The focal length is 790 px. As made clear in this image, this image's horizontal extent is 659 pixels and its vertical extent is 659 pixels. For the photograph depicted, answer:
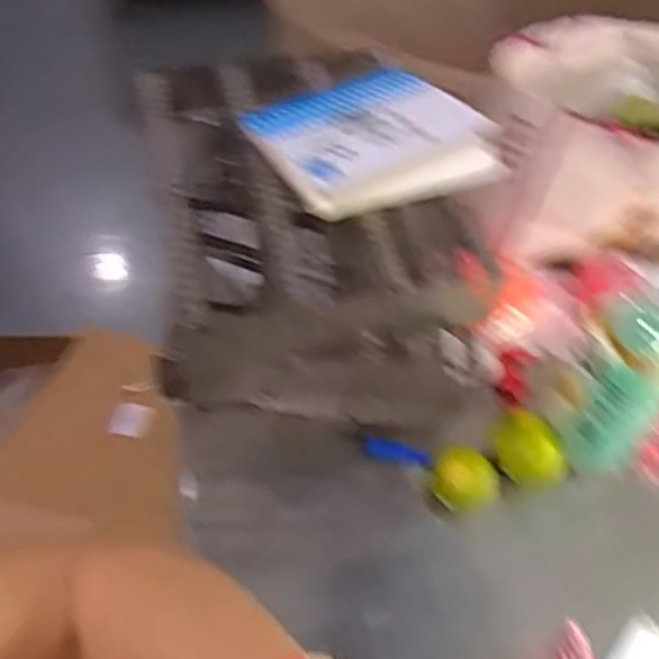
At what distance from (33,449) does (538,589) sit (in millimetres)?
669

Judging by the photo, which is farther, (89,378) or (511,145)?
(89,378)

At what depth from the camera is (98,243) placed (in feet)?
7.760

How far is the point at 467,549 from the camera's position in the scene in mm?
818

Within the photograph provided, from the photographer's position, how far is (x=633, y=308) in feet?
2.149

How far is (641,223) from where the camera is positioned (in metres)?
0.869

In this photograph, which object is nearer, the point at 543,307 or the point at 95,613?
the point at 95,613

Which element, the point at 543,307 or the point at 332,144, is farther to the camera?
the point at 543,307

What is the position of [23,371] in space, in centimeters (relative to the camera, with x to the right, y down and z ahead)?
(-46.3, 6.3, 119.7)

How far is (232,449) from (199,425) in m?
0.051

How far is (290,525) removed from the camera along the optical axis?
838 mm

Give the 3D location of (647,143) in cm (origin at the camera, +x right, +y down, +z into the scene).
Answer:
(32.0, -18.8, 78.8)

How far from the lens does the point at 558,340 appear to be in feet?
2.718

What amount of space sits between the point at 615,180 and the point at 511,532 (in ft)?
1.235

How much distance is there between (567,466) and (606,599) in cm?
14.7

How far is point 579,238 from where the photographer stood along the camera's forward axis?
0.878m

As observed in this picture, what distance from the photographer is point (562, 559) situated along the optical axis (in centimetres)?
79.3

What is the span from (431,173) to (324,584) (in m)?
0.451

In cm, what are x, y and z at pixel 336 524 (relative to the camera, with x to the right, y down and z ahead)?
(0.8, 20.2, 83.4)

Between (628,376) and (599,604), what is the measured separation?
0.857ft

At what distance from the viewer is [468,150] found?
645 mm

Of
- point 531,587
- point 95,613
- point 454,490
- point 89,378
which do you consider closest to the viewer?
point 95,613

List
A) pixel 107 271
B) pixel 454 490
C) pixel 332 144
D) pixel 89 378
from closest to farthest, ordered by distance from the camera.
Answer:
pixel 332 144 → pixel 454 490 → pixel 89 378 → pixel 107 271
